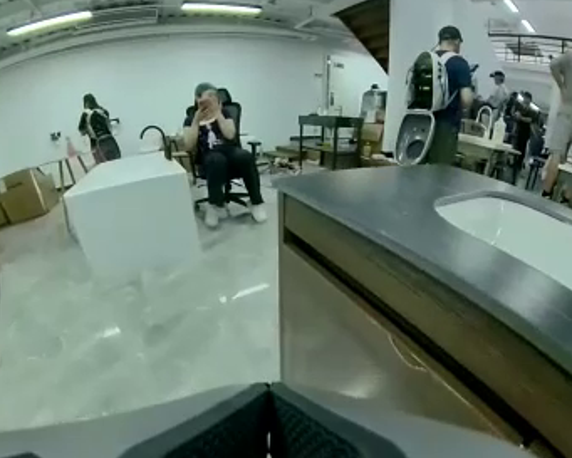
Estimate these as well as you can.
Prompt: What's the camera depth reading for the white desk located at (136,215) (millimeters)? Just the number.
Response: 1419

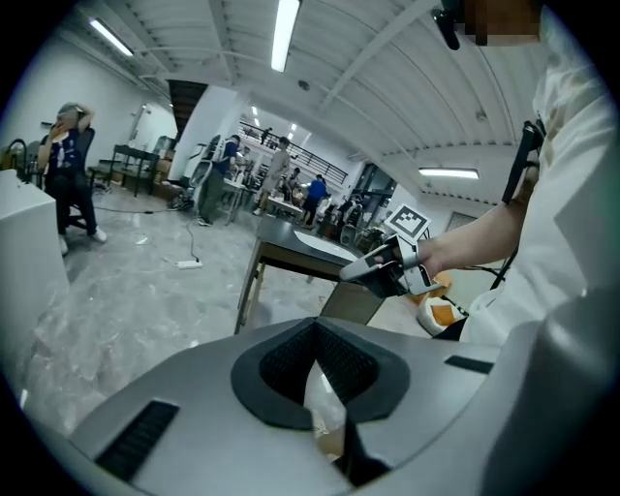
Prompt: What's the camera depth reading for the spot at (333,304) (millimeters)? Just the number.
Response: 708

